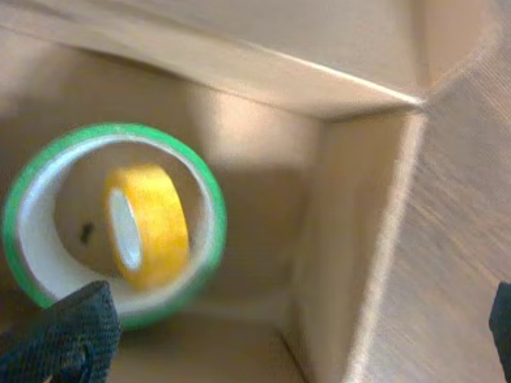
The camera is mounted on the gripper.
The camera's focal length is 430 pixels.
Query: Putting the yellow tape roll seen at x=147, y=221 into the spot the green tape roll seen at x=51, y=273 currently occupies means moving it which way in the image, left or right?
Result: left
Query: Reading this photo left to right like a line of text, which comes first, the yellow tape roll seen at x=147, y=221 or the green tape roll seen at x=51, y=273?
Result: the green tape roll
